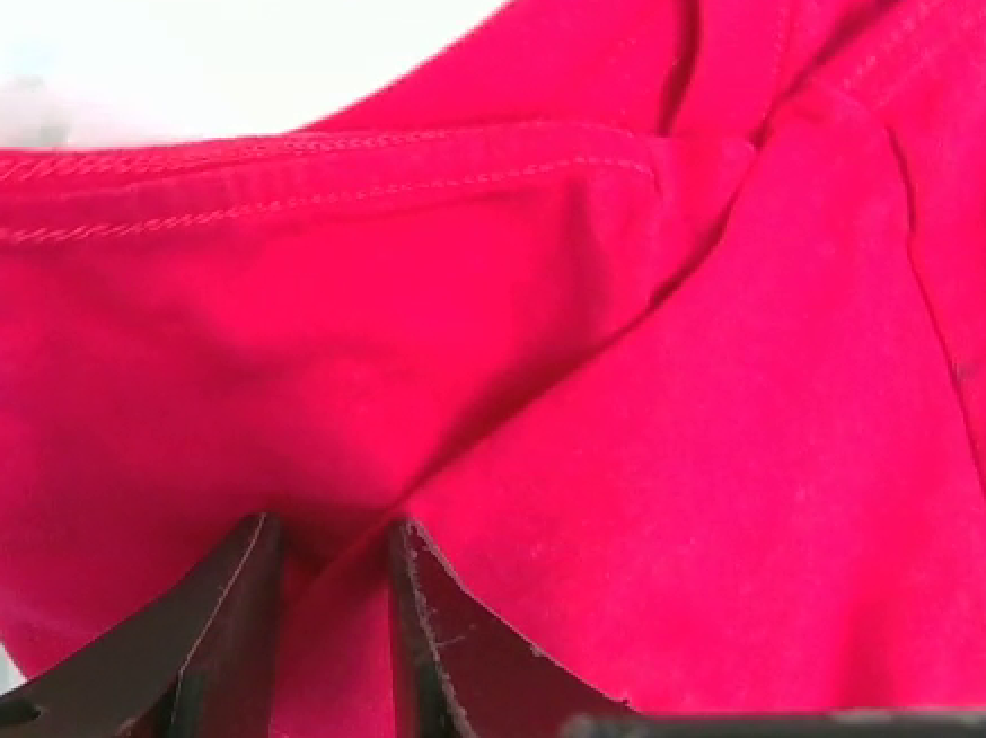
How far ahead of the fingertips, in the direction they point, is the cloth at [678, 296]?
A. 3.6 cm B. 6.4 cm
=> A.
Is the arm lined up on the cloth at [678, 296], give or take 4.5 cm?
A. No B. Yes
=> A.
